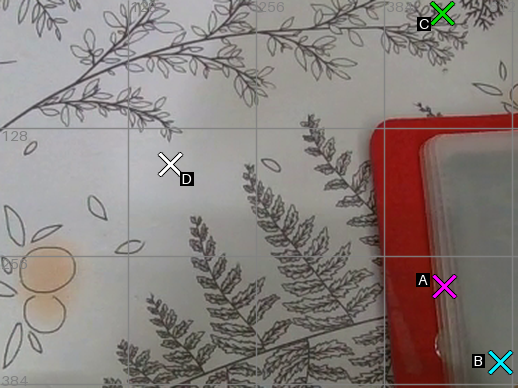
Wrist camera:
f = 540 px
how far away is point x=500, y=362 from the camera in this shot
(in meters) 0.125 meters.
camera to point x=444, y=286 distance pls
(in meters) 0.126 meters.
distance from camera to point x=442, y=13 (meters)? 0.145 meters.
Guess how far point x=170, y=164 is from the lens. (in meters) 0.130 meters.
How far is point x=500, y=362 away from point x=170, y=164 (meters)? 0.090 meters.
